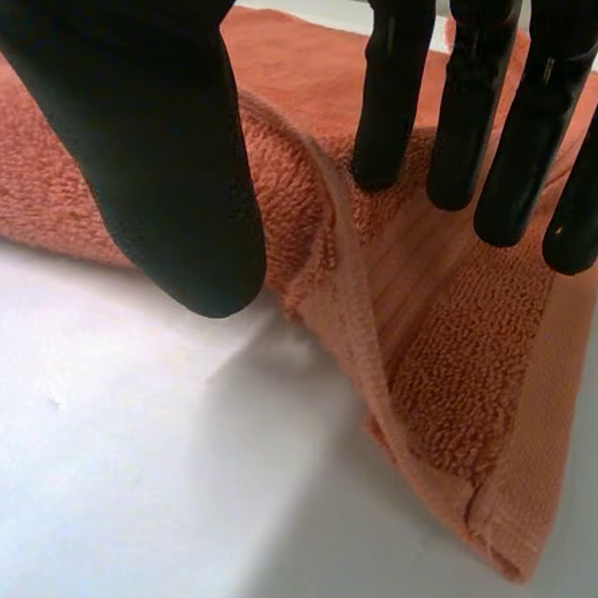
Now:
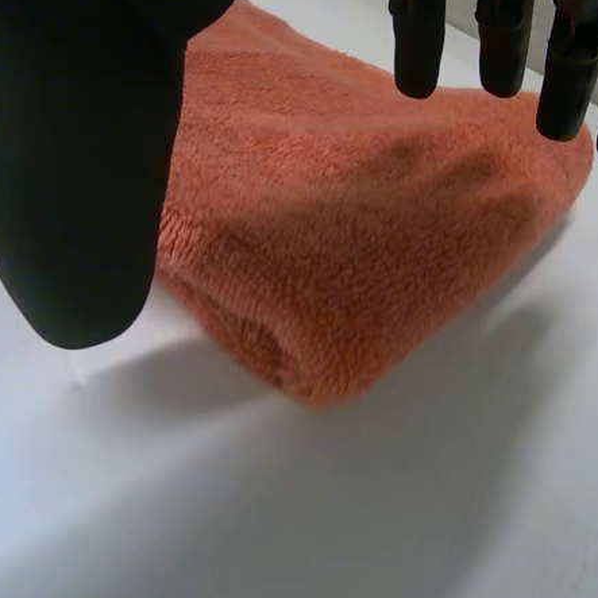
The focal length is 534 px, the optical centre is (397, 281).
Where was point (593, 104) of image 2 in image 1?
[367, 3]
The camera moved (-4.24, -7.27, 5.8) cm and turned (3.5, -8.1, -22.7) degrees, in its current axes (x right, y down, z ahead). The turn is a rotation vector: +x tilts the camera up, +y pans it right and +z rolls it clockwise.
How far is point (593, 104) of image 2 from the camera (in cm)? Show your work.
In image 1: (367, 3)
Lens distortion: small
Corrected for the turn = (367, 3) rotated by (-3.5, 8.1, 22.7) degrees = (543, 63)
Shift in x = 543 - 593 = -50 px
Pixels from centre = 543 - 397 = 146 px
Depth = (focal length * move right - pixels from centre * move ahead) / shift = (534 * (-4.24) - 146 * 5.8) / (-50) = (-2264.16 - 846.8) / (-50) = -3110.96 / (-50) = 62.2 cm
